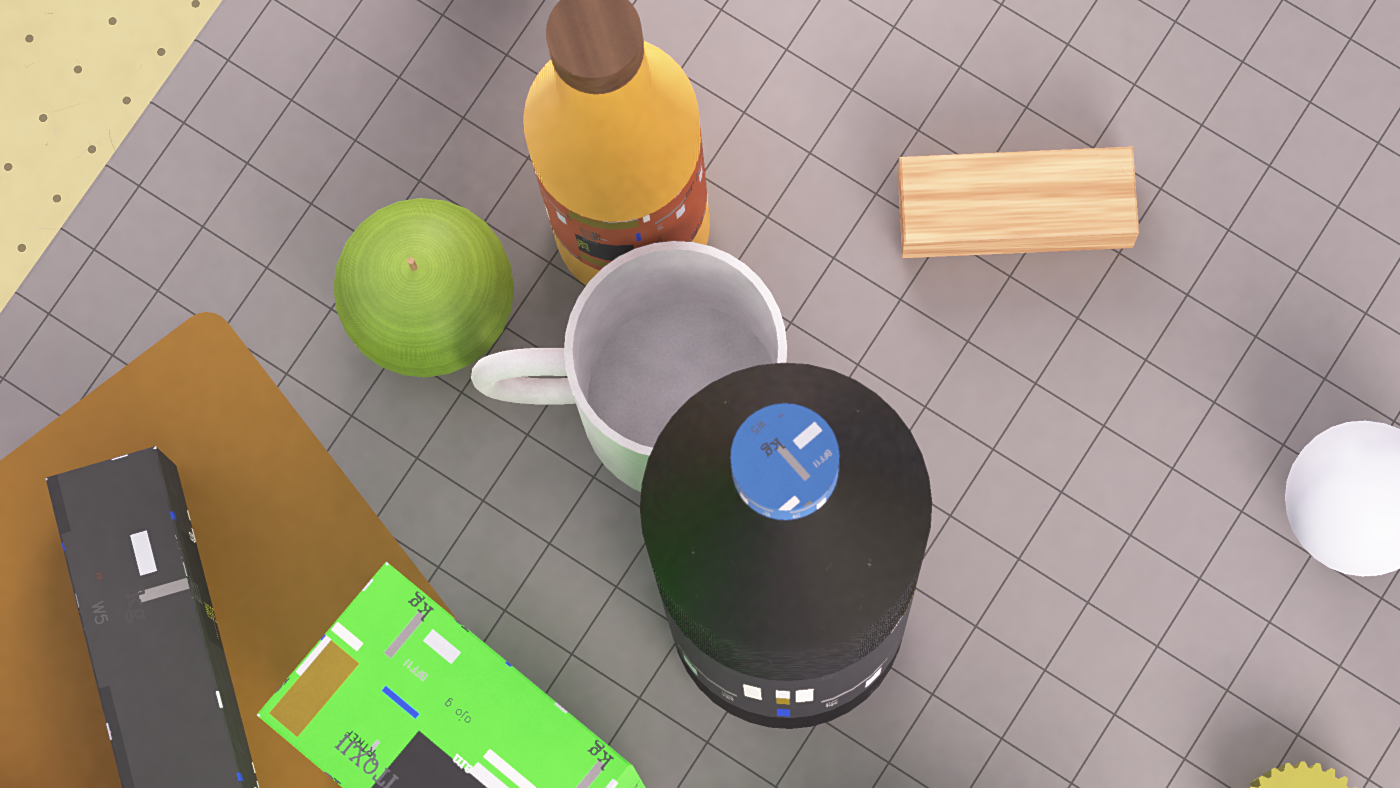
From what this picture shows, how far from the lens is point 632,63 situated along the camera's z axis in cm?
96.9

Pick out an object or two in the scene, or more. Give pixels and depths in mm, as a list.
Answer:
- bottle (614, 138): 1020 mm
- mug (645, 347): 1178 mm

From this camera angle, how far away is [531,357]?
3.622ft

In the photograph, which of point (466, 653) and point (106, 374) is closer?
point (466, 653)

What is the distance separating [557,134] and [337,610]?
0.232 m

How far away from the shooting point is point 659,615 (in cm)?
116.1

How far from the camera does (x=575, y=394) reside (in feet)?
3.577

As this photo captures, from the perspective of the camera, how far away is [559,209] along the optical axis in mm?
1086

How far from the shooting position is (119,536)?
1131 millimetres

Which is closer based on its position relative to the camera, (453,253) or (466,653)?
(466,653)

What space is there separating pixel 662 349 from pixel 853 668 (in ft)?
0.676

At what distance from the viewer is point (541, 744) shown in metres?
0.986

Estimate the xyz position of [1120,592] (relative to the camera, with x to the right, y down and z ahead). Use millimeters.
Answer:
(157, 74, 1158)

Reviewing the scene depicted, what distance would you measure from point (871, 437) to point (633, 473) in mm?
239

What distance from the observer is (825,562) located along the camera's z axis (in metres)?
0.894

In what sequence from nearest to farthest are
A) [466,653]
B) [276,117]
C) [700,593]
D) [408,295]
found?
[700,593]
[466,653]
[408,295]
[276,117]

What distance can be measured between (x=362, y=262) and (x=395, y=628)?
0.187 meters

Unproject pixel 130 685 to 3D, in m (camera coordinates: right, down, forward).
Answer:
(-0.206, 0.105, 1.120)
